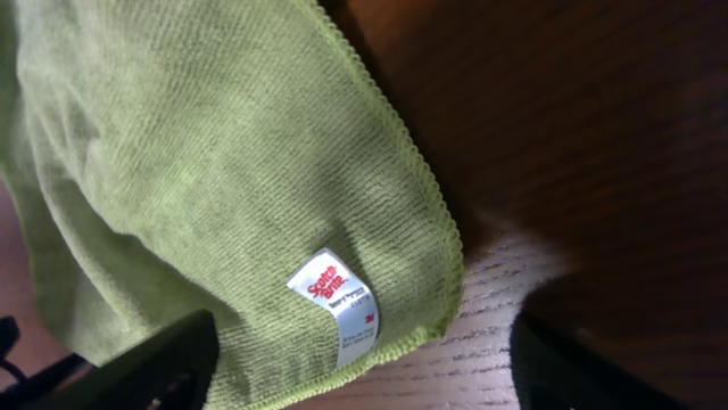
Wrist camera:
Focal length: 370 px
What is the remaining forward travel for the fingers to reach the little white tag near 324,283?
Close to 0.025 meters.
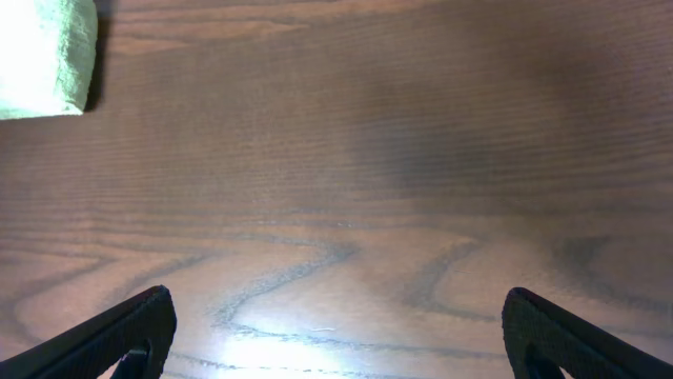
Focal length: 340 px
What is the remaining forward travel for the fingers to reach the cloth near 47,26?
Close to 0.224 meters.
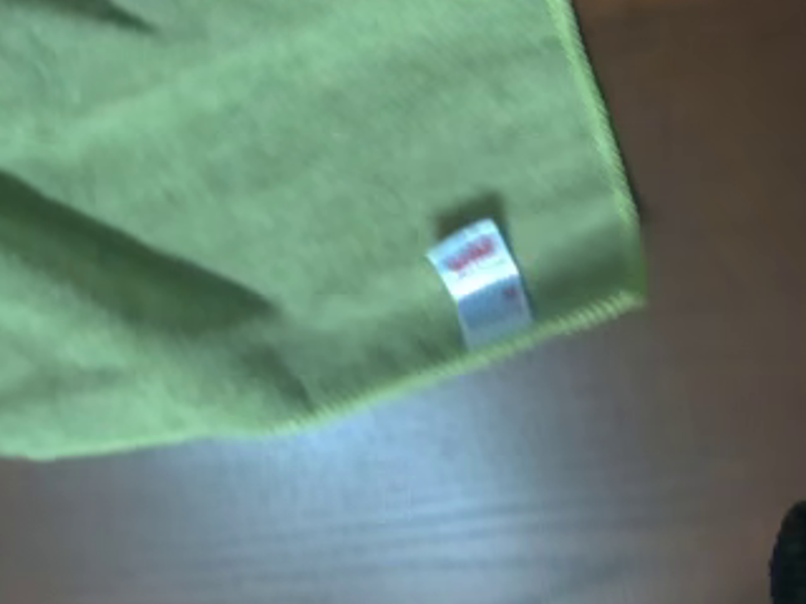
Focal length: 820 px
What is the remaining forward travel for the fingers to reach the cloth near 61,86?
Close to 0.160 meters.
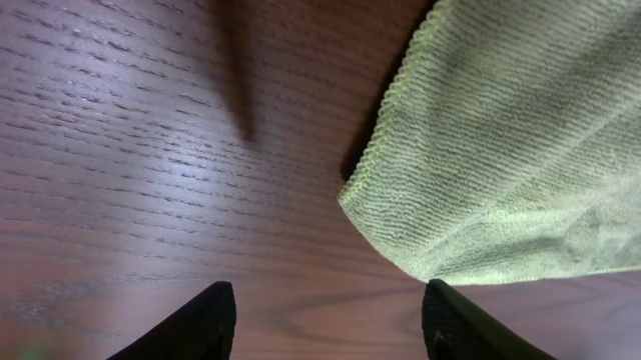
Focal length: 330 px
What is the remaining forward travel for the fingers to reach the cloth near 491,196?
Close to 0.056 meters.
